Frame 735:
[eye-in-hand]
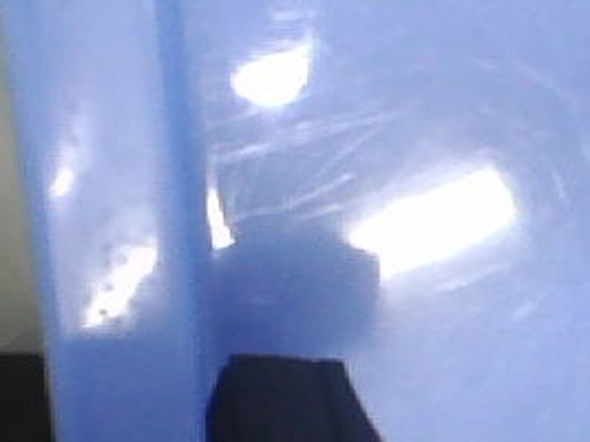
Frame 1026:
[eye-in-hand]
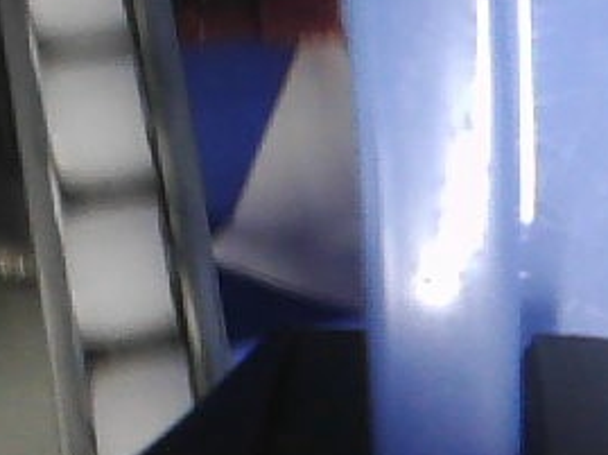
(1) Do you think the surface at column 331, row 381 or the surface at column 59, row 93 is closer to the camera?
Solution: surface at column 331, row 381
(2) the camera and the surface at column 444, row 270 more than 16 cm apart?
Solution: Nope
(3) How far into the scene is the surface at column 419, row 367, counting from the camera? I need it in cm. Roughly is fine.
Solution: 9
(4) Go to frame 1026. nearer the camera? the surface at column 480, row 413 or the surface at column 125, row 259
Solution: surface at column 480, row 413
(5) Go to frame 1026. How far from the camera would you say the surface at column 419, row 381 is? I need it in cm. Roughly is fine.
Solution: 9
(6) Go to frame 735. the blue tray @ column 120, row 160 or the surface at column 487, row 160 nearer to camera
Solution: blue tray @ column 120, row 160
